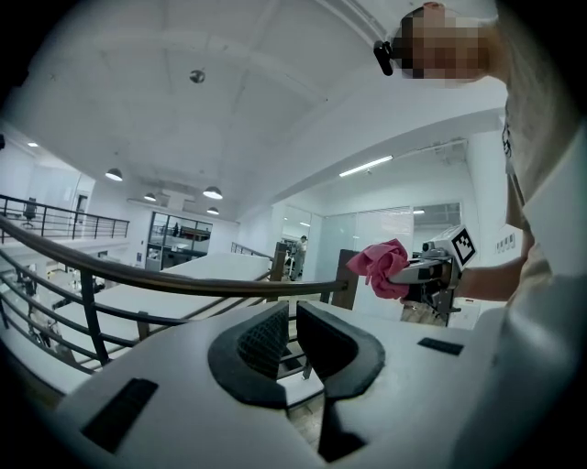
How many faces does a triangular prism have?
Five faces
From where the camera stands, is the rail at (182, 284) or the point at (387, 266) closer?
The point at (387, 266)
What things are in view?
Gripper, railings, pink cloth, person, ceiling lamps, handheld device
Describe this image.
A gripper is seen up close in a bright white building with dark railings, while a person on the right holds a device gripping a pink cloth.
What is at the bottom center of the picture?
It is a pair of black gripper jaws.
